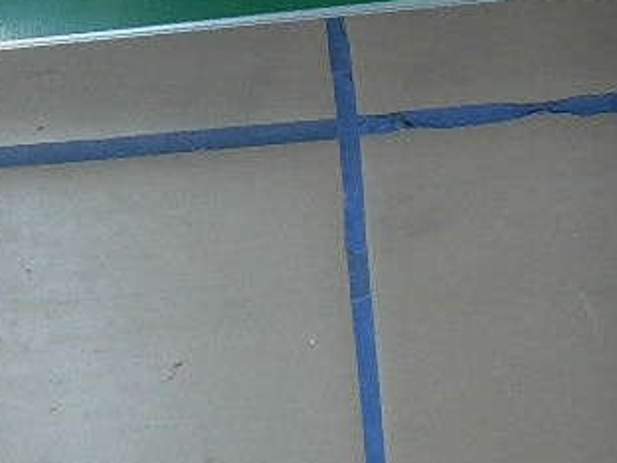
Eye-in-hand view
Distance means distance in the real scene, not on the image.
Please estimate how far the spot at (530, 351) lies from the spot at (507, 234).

60 millimetres

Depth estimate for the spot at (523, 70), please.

429 millimetres

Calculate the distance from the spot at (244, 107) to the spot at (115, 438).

177 millimetres

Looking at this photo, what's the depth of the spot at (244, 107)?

439 millimetres

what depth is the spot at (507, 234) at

440 millimetres

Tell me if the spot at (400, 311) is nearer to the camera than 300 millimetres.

no

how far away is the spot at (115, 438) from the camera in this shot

467 millimetres

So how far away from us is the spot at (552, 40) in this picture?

426 millimetres

